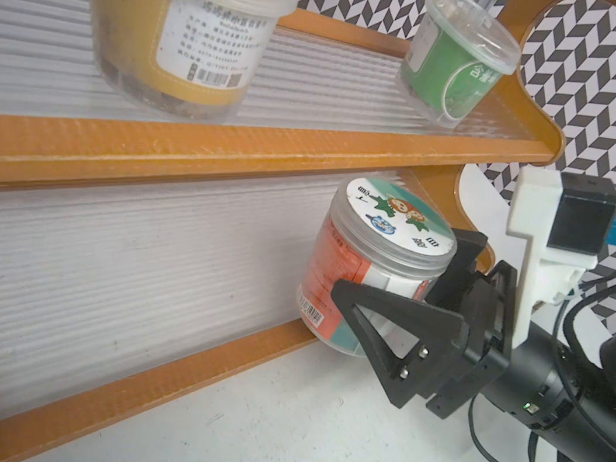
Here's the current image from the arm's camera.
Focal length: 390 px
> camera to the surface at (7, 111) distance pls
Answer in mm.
134 millimeters.
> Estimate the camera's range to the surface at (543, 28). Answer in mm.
I'd say 657 millimeters.
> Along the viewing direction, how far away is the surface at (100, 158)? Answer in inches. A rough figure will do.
Estimated at 5 inches.
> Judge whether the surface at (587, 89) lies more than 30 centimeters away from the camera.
Yes
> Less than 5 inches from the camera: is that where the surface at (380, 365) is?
No
